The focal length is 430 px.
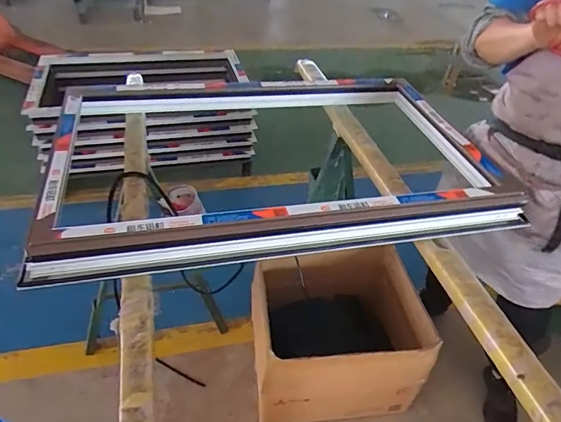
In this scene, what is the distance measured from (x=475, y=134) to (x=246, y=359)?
3.541ft

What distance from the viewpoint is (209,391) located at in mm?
1506

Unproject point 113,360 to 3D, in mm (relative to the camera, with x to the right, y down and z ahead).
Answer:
(-622, 555, 1600)

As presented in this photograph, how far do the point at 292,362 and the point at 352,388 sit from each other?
10.77 inches

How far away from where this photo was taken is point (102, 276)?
74.3 centimetres

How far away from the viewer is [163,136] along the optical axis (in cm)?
216.5

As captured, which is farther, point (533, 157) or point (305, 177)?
point (305, 177)

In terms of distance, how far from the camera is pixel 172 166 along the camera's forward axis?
2375 mm

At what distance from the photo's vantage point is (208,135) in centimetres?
220.7

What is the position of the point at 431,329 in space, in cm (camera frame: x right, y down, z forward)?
(45.5, 35.7, 129.9)

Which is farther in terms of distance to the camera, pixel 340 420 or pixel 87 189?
pixel 87 189

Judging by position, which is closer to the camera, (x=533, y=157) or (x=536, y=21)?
(x=536, y=21)

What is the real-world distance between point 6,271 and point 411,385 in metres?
1.691

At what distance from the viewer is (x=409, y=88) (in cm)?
133.7

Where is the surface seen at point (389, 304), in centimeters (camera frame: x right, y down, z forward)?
(41.5, 35.3, 163.4)

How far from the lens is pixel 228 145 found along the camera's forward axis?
228.2 cm

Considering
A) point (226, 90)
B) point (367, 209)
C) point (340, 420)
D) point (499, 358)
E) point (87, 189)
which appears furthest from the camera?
point (87, 189)

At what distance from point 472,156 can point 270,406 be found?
0.916 meters

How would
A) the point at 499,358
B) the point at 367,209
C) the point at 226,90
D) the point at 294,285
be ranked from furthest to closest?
the point at 294,285 > the point at 226,90 > the point at 367,209 > the point at 499,358

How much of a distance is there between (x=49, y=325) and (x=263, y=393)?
3.955 feet

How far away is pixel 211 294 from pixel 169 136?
0.986 m

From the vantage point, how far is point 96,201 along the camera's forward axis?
7.066 feet

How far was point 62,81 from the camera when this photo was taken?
7.707 ft
